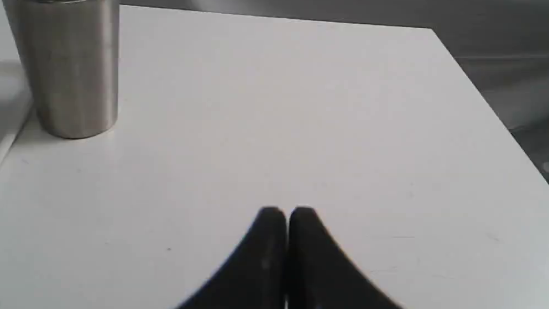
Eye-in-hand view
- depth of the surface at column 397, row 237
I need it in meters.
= 0.372
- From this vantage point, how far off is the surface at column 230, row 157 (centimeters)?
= 41.9
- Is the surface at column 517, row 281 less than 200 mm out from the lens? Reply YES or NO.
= NO
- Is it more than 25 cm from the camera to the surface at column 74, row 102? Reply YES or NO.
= YES
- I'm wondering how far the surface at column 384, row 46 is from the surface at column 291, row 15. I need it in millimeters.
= 499
